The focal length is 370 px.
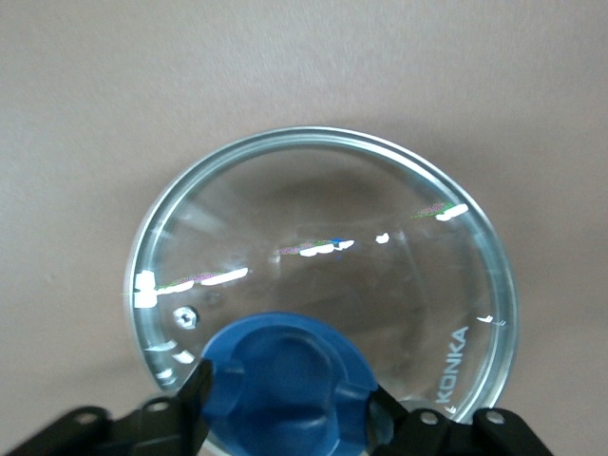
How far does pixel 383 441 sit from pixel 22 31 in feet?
0.639

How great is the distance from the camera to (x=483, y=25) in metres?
0.140

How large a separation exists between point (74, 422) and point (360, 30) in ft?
0.532

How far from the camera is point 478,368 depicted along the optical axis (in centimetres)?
17.0

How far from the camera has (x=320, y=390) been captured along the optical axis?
12.1cm

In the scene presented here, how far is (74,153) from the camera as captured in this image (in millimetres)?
158

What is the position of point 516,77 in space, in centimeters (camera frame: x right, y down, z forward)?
(8.3, -6.2, 14.5)

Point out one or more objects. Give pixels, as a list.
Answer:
- glass lid [323, 256]

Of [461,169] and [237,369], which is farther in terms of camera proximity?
[461,169]

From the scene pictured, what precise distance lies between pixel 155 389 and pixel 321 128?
0.520ft

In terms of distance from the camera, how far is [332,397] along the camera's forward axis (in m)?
0.119

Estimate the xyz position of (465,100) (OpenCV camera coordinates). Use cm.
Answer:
(6.4, -5.3, 14.8)

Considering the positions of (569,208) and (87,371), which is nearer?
(569,208)

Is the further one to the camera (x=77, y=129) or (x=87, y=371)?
(x=87, y=371)

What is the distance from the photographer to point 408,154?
0.153 metres

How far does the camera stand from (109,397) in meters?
0.196

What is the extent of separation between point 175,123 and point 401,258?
11.2cm

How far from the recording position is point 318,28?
0.464 ft
